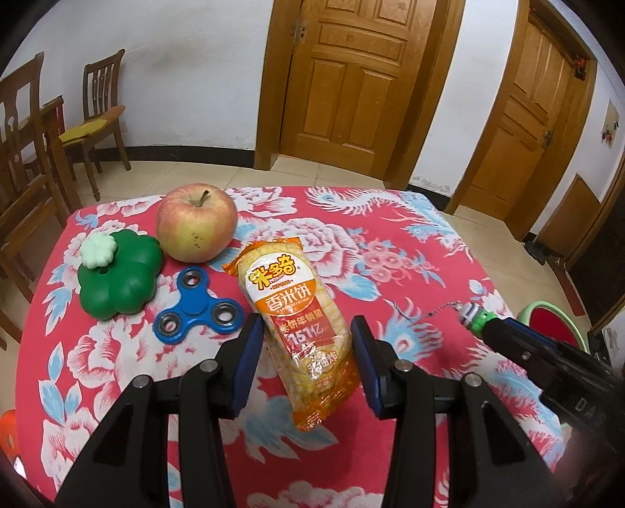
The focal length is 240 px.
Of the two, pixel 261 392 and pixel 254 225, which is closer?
pixel 261 392

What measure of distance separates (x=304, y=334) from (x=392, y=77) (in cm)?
159.8

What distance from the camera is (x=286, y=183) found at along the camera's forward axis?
1378mm

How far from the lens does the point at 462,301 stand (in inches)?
8.66

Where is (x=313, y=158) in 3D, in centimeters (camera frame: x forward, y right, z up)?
(160.8, 2.6, 71.6)

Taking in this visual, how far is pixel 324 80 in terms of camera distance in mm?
1209

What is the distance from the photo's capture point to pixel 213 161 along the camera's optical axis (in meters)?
1.418

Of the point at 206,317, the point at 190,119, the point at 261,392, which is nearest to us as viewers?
the point at 261,392

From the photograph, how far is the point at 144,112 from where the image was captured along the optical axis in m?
1.117

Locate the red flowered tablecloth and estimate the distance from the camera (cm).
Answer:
(410, 250), 26.3 cm

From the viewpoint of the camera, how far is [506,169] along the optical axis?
134.4 cm

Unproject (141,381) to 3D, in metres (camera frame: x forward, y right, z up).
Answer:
(0.061, -0.059, -0.043)

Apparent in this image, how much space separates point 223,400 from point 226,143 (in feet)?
5.152

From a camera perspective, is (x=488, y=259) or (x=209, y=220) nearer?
(x=209, y=220)

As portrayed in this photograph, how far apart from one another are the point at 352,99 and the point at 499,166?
1251 millimetres

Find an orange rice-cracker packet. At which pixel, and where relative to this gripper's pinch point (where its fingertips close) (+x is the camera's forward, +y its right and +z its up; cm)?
(289, 297), offset (-1.5, -0.9, 1.6)

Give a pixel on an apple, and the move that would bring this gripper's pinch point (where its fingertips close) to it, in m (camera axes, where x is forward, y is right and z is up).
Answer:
(195,227), offset (0.032, -0.084, 0.058)

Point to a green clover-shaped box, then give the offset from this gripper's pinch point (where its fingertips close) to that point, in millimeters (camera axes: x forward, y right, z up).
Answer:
(121,278), offset (19, -150, 19)

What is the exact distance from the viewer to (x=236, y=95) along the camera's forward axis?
109.8 centimetres

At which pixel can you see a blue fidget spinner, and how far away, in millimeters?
[195, 309], 164 millimeters

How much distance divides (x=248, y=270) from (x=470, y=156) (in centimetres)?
162.6

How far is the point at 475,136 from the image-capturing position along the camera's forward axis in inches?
41.93
